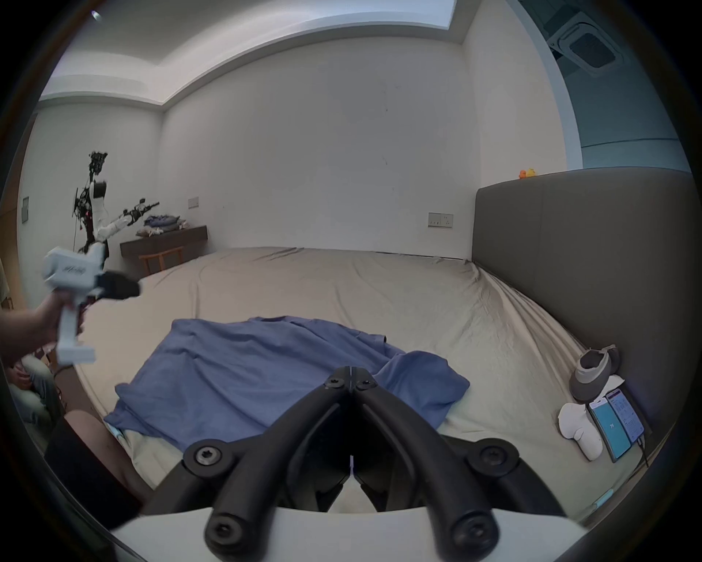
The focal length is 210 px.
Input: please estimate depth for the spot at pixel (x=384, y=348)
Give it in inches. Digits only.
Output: 15.6
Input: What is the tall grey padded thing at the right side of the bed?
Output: A headboard
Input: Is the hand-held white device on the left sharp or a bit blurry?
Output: A bit blurry
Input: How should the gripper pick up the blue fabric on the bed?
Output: Pinch a raised fold or edge gently and lift it slowly so it doesn't drag the sheet.
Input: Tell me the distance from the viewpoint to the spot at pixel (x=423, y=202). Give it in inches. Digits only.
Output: 49.8
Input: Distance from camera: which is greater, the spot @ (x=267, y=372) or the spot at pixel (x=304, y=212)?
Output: spot at pixel (x=304, y=212)
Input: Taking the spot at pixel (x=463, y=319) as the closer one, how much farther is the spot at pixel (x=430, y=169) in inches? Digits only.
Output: 25.6
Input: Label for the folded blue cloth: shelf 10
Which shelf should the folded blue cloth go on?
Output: Shelf 10
